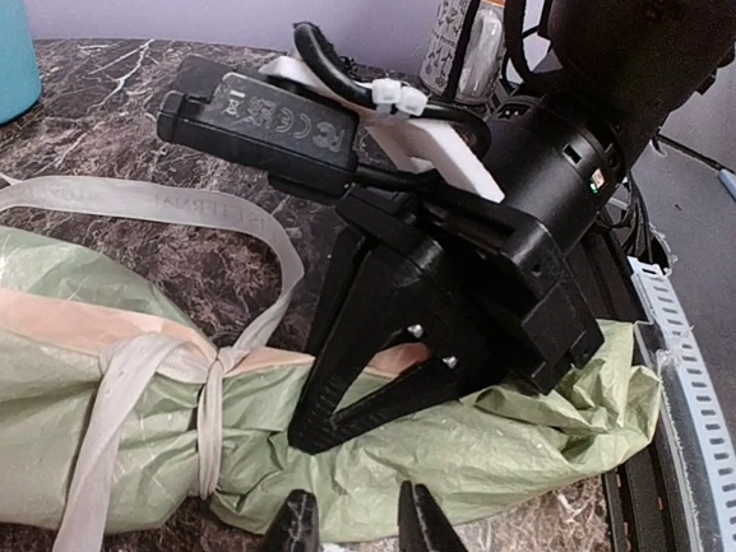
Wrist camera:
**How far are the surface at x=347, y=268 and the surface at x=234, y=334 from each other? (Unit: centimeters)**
8.5 cm.

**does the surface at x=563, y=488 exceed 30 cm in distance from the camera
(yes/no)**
No.

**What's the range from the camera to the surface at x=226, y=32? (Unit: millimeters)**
485 mm.

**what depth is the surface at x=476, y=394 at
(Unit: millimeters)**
154 mm.

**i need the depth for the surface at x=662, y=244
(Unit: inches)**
13.5 in.

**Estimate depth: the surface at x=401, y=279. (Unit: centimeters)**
12.3 cm.

